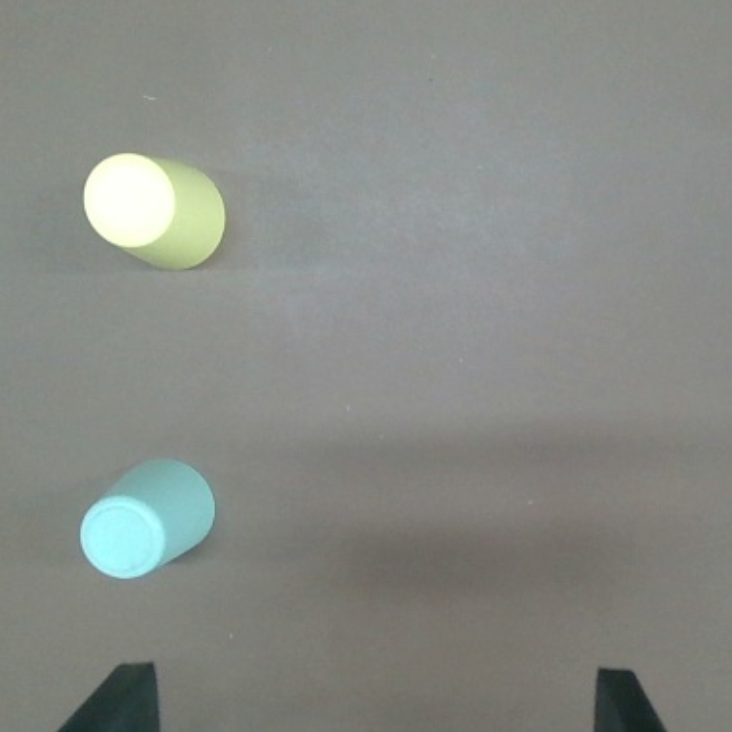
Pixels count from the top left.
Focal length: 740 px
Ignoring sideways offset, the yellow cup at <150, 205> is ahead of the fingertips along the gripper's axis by 12.2 inches.
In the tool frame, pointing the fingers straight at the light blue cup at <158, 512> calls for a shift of 6.6 inches left and 1.6 inches down.
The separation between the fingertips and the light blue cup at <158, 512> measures 14.3 inches.
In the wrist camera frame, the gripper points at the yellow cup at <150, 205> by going up.
